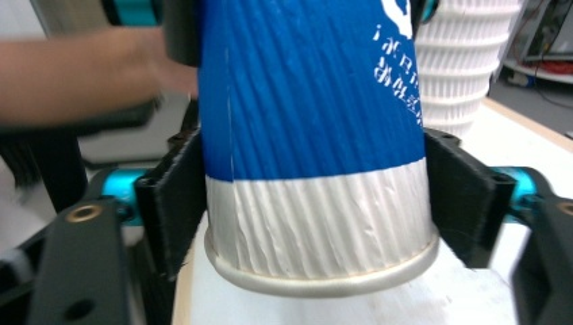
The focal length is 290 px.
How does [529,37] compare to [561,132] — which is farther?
[529,37]

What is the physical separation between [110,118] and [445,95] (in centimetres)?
40.0

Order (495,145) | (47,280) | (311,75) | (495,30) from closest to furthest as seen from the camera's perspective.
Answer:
(47,280)
(311,75)
(495,30)
(495,145)

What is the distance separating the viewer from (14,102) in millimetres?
306

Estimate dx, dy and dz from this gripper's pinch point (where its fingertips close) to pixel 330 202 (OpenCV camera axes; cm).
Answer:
(0.2, 0.4, -3.7)

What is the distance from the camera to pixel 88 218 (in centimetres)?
6.6

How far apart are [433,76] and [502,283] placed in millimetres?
201

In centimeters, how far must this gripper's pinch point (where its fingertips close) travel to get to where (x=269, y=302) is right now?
16.5

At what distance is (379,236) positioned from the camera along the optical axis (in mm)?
78

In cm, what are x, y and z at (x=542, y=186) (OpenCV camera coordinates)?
(7.0, 0.7, 8.0)

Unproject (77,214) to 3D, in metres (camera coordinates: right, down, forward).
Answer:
(-0.049, 0.012, 0.068)

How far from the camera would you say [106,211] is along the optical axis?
0.07 m

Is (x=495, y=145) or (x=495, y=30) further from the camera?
(x=495, y=145)

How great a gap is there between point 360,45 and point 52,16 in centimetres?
298.9

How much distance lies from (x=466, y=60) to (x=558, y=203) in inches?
4.13

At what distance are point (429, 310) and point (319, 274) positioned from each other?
0.20 meters

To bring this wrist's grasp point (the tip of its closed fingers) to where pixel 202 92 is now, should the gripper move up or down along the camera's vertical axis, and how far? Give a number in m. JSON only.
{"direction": "up", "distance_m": 0.028}

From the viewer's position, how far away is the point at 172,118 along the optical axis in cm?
200.9

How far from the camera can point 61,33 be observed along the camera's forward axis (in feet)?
7.47

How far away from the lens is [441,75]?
0.15 m

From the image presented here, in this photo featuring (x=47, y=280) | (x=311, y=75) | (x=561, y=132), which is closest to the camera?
(x=47, y=280)

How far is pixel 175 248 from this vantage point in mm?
82

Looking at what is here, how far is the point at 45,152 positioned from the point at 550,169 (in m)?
0.66

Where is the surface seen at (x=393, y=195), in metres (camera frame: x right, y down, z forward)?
(0.029, 0.009, 0.080)

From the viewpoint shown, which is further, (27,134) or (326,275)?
(27,134)

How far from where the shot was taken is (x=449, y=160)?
0.292 ft

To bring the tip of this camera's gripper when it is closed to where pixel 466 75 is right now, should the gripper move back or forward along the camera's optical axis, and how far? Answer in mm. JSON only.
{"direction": "forward", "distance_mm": 42}
